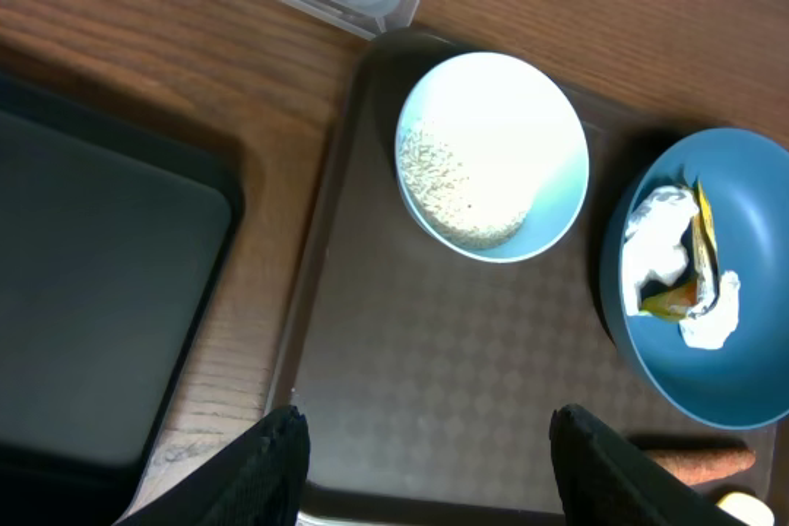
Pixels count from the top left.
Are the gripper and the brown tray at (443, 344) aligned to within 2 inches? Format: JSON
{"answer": false}
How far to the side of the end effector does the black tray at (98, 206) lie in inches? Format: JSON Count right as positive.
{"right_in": -6.8}
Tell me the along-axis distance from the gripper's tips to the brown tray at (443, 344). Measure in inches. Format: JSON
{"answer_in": 7.0}
